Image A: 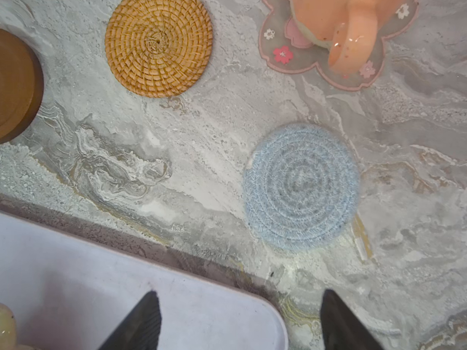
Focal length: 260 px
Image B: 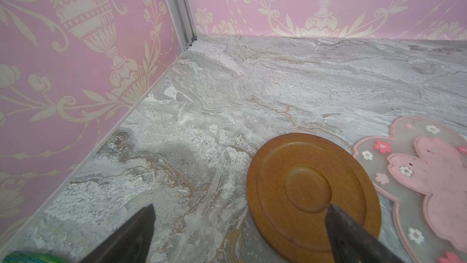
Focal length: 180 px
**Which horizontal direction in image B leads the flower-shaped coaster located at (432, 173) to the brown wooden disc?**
Left.

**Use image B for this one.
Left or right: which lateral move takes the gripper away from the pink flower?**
Left.

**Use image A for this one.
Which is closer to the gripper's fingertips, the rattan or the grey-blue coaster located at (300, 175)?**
The grey-blue coaster.

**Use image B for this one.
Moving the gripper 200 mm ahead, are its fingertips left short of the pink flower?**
No.

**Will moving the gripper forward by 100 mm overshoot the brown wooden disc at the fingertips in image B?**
Yes.

